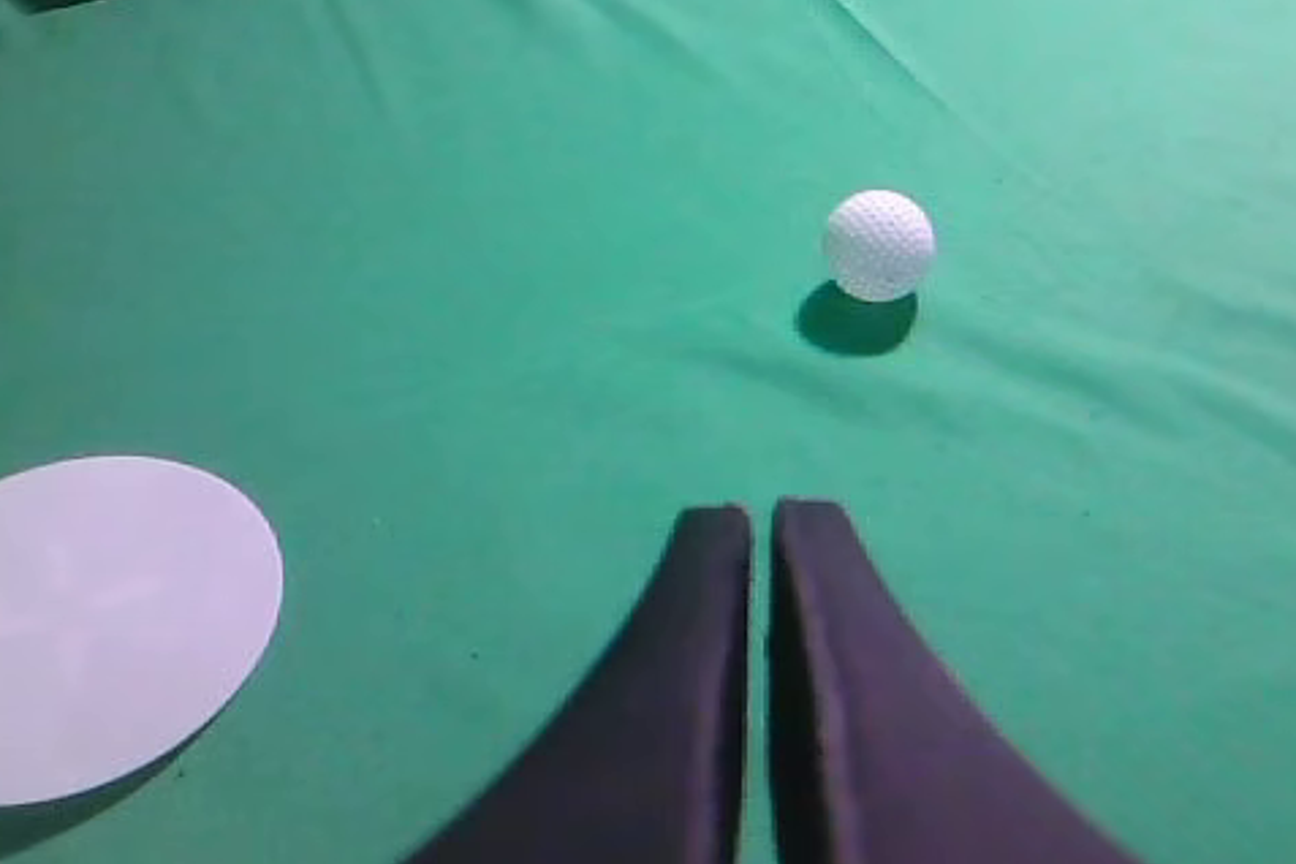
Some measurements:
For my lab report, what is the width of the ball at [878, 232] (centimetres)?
3.8

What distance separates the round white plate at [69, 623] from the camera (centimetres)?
38.8

